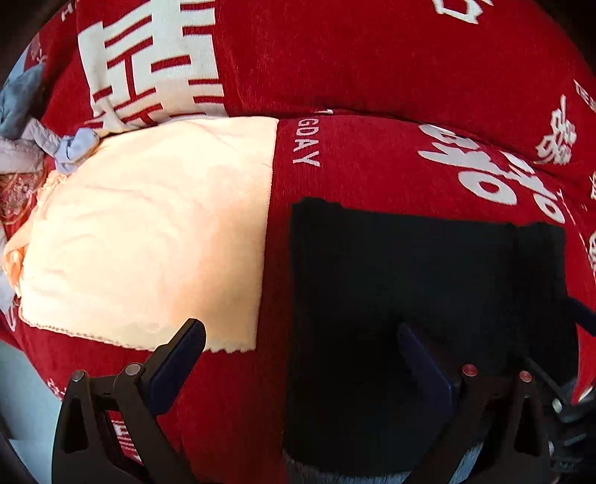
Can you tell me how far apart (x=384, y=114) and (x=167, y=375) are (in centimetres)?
41.7

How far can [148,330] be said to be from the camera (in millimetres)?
175

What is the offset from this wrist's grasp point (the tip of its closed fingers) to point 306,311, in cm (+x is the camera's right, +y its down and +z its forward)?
(0.4, -0.4, -0.8)

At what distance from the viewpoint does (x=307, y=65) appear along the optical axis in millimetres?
250

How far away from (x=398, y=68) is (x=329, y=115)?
140 millimetres

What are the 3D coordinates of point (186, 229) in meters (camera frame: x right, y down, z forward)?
(-0.117, -0.025, 0.219)

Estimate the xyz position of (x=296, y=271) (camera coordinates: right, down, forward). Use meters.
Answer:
(-0.002, 0.010, 0.134)

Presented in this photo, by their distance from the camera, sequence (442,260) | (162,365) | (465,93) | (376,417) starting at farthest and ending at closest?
(465,93)
(442,260)
(376,417)
(162,365)

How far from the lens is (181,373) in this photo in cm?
8.1

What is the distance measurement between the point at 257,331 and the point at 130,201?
23.6cm

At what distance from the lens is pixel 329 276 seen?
13.0 centimetres

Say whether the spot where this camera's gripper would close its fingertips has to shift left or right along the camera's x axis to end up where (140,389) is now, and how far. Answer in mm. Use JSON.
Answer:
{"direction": "left", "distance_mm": 55}

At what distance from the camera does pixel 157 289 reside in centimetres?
19.2

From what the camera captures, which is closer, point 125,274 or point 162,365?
point 162,365

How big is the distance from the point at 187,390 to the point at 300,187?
230 millimetres

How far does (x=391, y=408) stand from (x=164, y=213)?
10.82 inches

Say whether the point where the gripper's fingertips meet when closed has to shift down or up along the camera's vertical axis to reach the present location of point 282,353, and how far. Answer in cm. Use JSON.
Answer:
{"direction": "down", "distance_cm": 4.0}

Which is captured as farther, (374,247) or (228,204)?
(228,204)

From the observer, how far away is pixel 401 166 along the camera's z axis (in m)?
0.25

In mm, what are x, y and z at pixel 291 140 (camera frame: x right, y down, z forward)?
(-12, -159, 296)

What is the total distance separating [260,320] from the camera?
0.17 metres

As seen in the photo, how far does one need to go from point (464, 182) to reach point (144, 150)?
0.47m

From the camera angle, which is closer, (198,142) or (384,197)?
(384,197)

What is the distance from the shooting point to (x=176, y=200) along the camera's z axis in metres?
0.24

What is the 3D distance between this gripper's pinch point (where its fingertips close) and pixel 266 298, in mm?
58

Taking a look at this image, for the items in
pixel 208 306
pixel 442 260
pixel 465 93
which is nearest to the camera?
pixel 442 260

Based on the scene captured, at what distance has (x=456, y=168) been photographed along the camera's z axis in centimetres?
25.2
